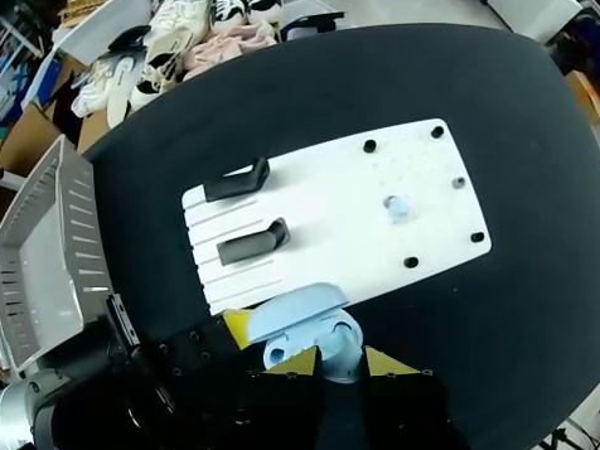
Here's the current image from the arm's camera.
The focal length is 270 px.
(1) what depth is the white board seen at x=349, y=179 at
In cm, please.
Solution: 25.3 centimetres
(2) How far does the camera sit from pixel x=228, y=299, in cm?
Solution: 24.8 centimetres
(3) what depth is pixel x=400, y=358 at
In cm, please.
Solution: 23.1 centimetres
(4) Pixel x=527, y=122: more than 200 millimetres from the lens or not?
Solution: Yes
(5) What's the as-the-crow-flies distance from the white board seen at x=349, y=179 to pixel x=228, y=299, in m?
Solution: 0.166 metres
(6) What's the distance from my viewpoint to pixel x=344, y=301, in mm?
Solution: 107 millimetres
